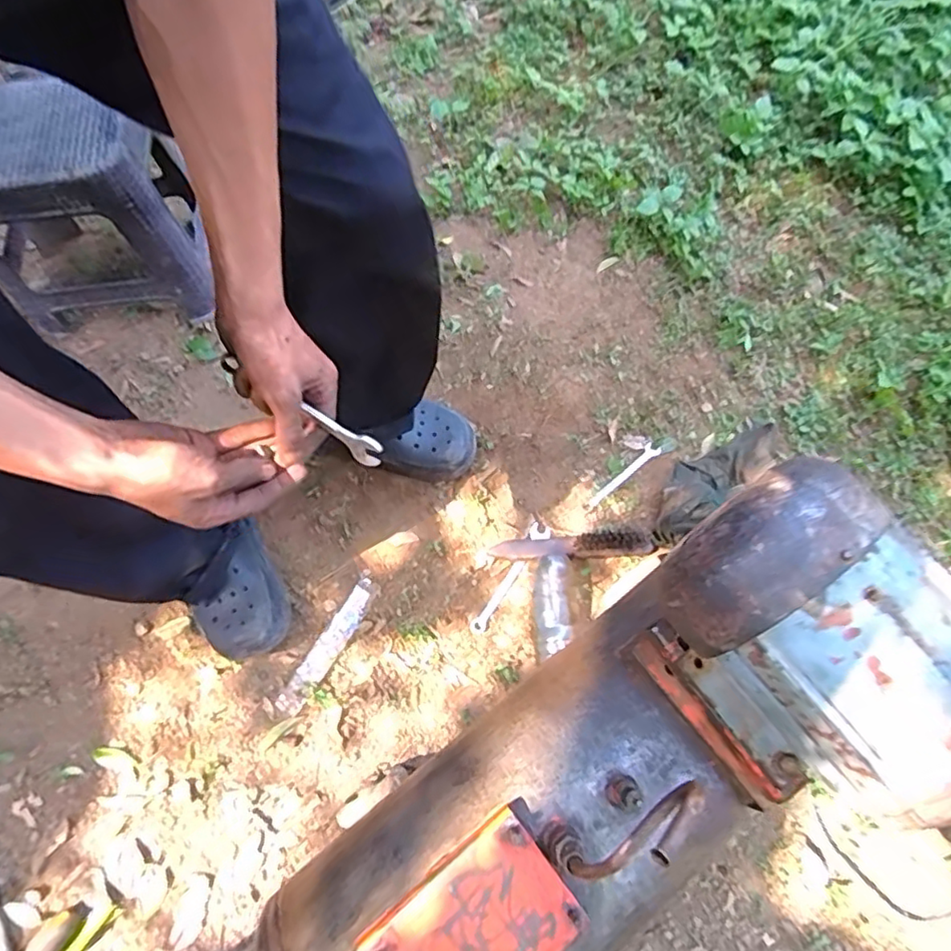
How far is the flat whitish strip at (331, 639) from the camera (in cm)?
88.7
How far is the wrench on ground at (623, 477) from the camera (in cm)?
96.1
